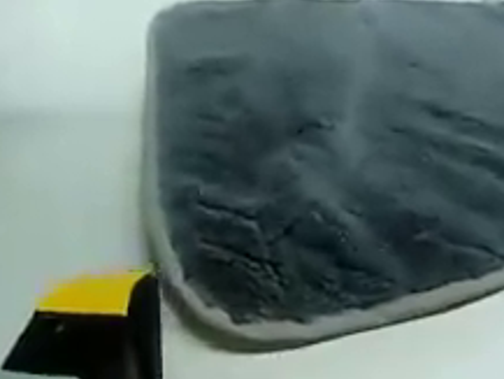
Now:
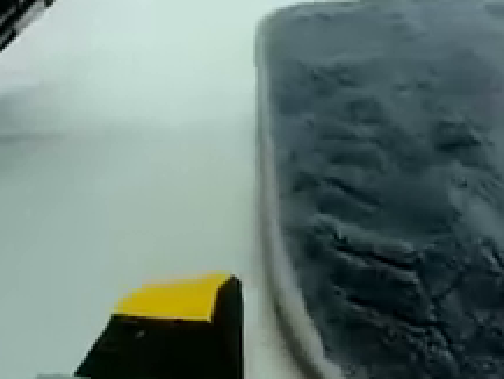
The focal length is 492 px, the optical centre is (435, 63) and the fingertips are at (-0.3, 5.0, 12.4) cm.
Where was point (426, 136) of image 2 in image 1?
[281, 119]
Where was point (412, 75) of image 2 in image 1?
[279, 69]
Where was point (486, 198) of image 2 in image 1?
[320, 170]
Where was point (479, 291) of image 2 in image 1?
[306, 239]
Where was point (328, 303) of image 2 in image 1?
[189, 243]
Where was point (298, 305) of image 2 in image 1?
[166, 244]
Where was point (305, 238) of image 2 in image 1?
[175, 195]
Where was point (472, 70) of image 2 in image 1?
[330, 67]
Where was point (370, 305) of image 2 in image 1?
[220, 246]
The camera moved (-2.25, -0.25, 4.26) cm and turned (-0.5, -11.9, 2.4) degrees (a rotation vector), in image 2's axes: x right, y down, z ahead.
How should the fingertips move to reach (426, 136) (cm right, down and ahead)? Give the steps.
Match in image 1: (281, 119)
Lens distortion: too large to triangulate
Depth: about 21.8 cm
Right of the camera = (x - centre x) * depth / focal length = (426 - 435) * 21.8 / 492 = -0.4 cm
Down from the camera = (y - centre y) * depth / focal length = (136 - 63) * 21.8 / 492 = 3.2 cm
From the fingertips = (right, down, depth) - fingertips = (-0.4, 3.2, 21.8) - (-0.3, 5.0, 12.4) = (-0.1, -1.8, 9.4) cm
Would closing now pinch that exact spot? no
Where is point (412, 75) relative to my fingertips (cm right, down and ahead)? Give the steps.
Match in image 1: (279, 69)
Lens distortion: too large to triangulate
Depth: about 27.1 cm
Right of the camera = (x - centre x) * depth / focal length = (412 - 435) * 27.1 / 492 = -1.3 cm
Down from the camera = (y - centre y) * depth / focal length = (75 - 63) * 27.1 / 492 = 0.7 cm
From the fingertips = (right, down, depth) - fingertips = (-1.3, 0.7, 27.1) - (-0.3, 5.0, 12.4) = (-1.0, -4.3, 14.7) cm
Would closing now pinch that exact spot? no
